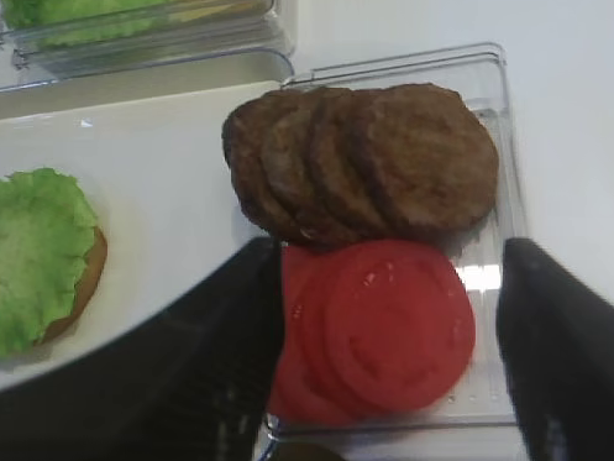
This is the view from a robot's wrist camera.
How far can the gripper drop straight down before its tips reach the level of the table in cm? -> 21.2 centimeters
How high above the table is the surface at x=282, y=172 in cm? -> 7.5 centimeters
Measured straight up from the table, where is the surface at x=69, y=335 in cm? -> 0.0 centimeters
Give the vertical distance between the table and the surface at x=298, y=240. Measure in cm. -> 5.0 centimeters
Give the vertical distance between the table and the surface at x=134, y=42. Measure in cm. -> 4.5 centimeters
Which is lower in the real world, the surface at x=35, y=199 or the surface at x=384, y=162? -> the surface at x=35, y=199
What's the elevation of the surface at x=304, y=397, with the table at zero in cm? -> 5.1 centimeters
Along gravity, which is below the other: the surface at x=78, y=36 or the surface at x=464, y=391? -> the surface at x=464, y=391
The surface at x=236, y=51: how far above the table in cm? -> 2.4 centimeters
